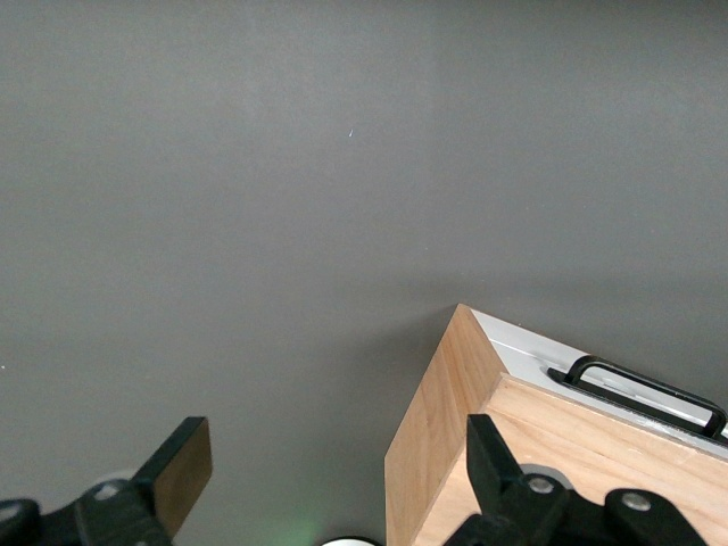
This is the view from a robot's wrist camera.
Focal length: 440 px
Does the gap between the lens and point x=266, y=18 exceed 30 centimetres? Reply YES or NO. YES
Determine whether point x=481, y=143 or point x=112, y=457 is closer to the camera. point x=481, y=143
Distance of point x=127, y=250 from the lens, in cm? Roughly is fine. 58 centimetres
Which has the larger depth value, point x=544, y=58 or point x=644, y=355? point x=644, y=355
